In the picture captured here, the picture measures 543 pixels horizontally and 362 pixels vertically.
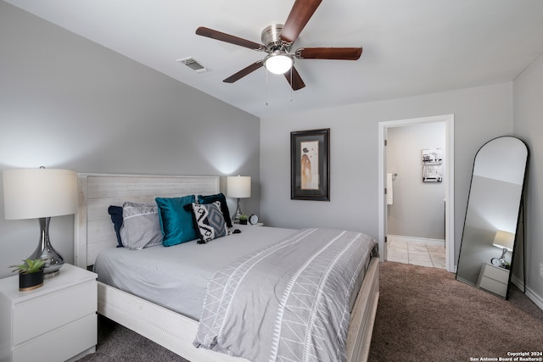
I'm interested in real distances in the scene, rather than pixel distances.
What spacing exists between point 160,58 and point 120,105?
617 mm

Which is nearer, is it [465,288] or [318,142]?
[465,288]

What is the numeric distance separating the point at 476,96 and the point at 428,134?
1.68 m

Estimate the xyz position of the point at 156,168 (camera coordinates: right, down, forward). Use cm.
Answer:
(-129, -14, 276)

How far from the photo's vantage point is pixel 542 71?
2359mm

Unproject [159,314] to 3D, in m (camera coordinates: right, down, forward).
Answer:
(-0.72, 0.86, 1.59)

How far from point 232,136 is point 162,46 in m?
1.81

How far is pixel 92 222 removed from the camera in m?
2.12

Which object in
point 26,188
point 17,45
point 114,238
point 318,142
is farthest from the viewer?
point 318,142

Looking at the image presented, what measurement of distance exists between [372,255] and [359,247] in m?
0.58

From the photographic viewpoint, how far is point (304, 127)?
14.0 feet

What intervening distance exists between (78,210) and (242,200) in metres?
2.38

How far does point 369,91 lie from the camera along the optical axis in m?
3.31

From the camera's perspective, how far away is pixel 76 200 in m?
1.76

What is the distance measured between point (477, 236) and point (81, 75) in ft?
14.7

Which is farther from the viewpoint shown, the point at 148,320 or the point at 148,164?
the point at 148,164

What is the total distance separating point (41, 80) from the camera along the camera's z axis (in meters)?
1.90

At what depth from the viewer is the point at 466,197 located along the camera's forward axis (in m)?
3.25

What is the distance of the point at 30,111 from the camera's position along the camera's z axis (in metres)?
1.85

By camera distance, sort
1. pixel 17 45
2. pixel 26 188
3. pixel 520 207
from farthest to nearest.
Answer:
pixel 520 207 → pixel 17 45 → pixel 26 188

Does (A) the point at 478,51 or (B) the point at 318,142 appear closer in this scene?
(A) the point at 478,51

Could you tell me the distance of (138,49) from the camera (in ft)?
7.61

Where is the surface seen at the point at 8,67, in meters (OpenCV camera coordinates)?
(-1.86, -0.81, 1.74)
